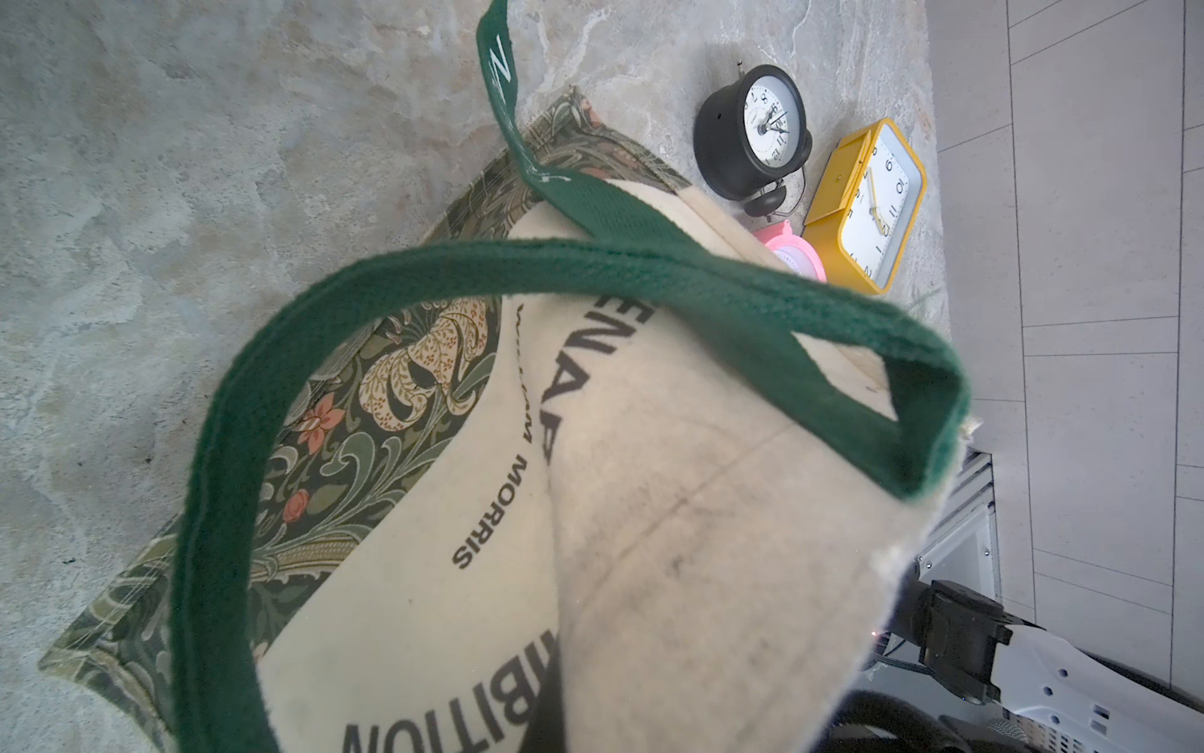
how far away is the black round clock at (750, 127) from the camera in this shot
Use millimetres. 360 millimetres.
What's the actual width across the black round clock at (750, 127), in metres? 0.109 metres.
